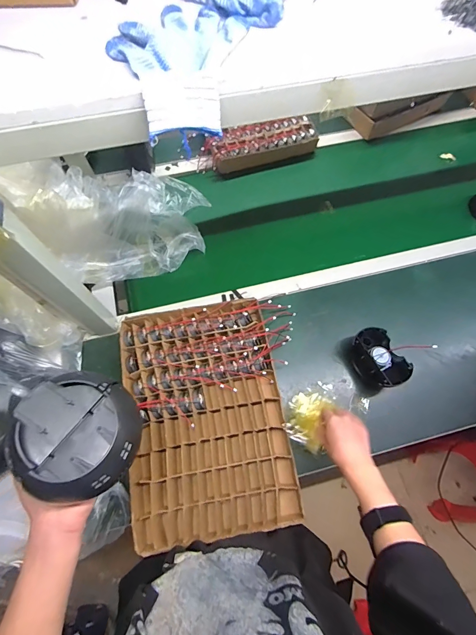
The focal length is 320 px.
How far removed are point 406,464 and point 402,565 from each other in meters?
1.111

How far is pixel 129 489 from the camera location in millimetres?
613

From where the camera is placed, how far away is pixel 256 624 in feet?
0.948

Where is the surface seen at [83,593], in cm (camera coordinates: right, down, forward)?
(-61.8, 110.1, 128.8)

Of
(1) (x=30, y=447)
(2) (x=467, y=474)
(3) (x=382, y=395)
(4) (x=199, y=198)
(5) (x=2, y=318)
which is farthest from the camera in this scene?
(2) (x=467, y=474)

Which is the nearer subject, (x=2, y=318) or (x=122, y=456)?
(x=122, y=456)

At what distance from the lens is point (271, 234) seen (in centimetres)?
94.9

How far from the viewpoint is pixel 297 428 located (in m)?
0.638

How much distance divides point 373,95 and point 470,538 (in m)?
1.461

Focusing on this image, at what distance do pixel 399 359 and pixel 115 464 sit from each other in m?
0.625

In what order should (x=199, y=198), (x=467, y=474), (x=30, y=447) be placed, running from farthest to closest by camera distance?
(x=467, y=474) → (x=199, y=198) → (x=30, y=447)

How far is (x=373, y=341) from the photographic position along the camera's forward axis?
0.710 meters

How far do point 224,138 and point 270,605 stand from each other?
0.986 m

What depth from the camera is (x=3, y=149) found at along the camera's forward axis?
360mm

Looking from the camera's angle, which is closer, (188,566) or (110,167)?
(188,566)

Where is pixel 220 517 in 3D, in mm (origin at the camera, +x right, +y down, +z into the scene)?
(-34, 390, 630)

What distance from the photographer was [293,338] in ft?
2.572

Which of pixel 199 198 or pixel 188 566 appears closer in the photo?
pixel 188 566

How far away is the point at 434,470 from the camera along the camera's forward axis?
3.992 feet

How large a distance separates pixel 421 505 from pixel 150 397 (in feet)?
4.113

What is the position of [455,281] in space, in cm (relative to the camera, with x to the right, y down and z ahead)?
(55.5, -9.1, 82.4)

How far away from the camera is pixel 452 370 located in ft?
2.471

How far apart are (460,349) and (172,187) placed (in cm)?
86.4
